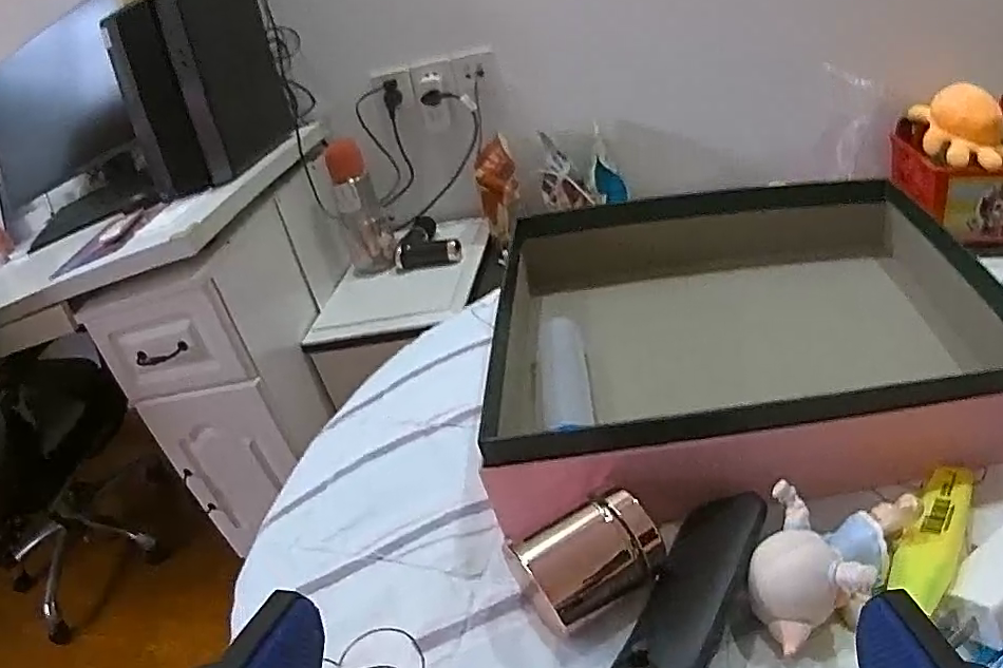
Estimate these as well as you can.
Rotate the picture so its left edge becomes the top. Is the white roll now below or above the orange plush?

Above.

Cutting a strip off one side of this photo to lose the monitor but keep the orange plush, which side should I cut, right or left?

Left.

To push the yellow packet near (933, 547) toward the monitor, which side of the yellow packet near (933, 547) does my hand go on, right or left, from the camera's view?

Right.

